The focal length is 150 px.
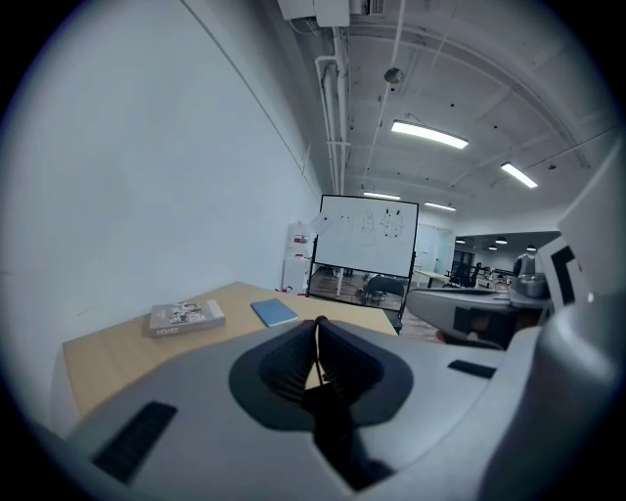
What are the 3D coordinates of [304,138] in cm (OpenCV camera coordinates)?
(-10.5, -162.0, 184.0)

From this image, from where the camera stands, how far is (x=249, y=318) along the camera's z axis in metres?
0.558

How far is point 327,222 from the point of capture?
1.753 metres

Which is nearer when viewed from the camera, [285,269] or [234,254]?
[234,254]

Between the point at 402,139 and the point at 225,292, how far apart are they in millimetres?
4054

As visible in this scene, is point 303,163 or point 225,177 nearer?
point 225,177

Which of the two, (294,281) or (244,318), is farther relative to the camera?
(294,281)

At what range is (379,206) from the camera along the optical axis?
1.570 m

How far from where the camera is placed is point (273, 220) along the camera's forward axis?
55.70 inches

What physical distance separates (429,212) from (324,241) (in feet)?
16.488

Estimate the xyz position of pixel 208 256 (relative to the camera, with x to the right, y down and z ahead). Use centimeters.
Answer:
(-56.1, 3.8, 70.8)

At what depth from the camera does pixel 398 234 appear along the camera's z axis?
1.512 meters

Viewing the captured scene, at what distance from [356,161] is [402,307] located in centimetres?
399.0

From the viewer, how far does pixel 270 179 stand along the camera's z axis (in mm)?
1217

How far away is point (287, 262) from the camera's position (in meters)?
1.860

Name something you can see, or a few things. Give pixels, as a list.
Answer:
- thin dark cord [319, 373]

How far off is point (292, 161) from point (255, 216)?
0.974 metres

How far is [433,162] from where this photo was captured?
2901mm
